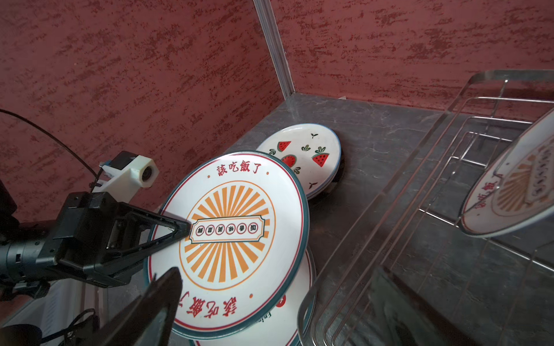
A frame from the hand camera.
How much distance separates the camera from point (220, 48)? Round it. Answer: 56cm
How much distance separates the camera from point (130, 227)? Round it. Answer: 21cm
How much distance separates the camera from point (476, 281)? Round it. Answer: 22cm
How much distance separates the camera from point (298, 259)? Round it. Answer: 16cm
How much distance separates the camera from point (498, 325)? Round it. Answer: 19cm
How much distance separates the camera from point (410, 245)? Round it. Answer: 26cm
